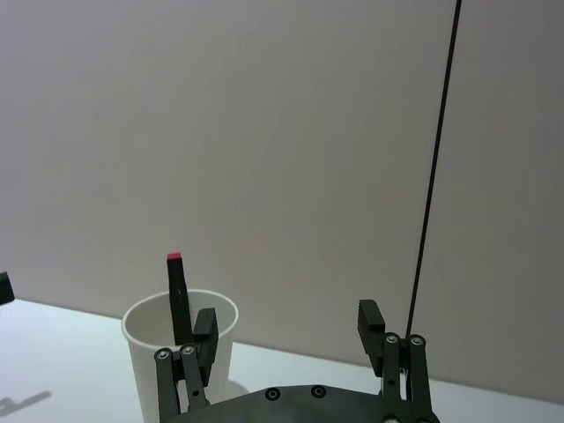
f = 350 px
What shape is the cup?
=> The cup is round and tapers, with a wider rim at the top.
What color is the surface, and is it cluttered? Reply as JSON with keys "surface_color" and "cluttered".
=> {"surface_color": "white", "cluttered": false}
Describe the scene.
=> A black two-fingered gripper is at the bottom of the view, above a white surface. A white cup stands on the left with a black, red-tipped stick-like object in it. Behind is a plain pale grey backdrop with a thin dark line running down the right side.
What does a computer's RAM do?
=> Temporarily stores data in use
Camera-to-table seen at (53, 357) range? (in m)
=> 0.395 m, roughly.
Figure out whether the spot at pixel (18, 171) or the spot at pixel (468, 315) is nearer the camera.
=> The spot at pixel (468, 315) is nearer the lens.
